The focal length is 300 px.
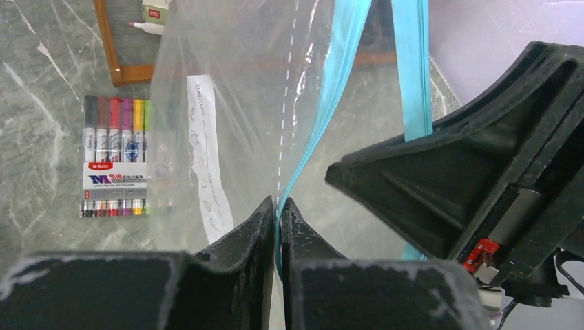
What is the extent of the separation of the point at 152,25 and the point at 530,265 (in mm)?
431

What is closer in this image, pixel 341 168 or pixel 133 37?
pixel 341 168

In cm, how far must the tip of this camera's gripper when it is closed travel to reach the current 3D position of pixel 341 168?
4.0

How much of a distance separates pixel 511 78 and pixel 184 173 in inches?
12.76

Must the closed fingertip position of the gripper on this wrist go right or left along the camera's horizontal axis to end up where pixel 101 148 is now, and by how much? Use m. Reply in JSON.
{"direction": "left", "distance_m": 0.206}

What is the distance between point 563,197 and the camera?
113 millimetres

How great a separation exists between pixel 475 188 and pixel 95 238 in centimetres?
35.5

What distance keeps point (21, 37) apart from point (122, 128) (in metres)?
0.153

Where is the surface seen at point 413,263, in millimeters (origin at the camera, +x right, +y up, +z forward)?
(14, -11, 34)

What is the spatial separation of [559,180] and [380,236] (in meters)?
0.364

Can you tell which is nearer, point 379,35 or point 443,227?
point 443,227

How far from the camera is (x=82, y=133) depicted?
1.105ft

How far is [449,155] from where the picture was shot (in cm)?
13.2

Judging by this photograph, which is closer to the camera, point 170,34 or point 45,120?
point 45,120

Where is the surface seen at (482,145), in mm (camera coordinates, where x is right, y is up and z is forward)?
(80, 9, 123)

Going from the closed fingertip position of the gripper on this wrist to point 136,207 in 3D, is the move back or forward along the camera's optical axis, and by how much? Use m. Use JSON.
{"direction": "forward", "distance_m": 0.183}

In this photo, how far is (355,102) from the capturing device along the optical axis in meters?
0.509

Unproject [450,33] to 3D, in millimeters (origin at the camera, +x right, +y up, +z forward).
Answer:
(332, 280, 615)

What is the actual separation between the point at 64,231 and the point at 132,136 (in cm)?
12.2

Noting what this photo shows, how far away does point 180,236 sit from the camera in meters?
0.351

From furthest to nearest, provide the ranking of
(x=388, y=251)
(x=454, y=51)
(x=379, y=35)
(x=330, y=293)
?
(x=454, y=51) > (x=379, y=35) > (x=388, y=251) > (x=330, y=293)

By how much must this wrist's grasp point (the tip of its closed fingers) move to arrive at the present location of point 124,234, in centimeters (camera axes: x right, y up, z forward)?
(-18.1, -5.9, 18.0)

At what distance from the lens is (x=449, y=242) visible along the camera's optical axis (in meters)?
0.142

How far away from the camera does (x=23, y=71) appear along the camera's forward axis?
12.97 inches

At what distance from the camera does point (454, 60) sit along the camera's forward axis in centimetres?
63.5

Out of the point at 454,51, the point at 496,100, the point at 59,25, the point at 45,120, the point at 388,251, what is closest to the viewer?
the point at 496,100

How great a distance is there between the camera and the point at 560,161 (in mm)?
114
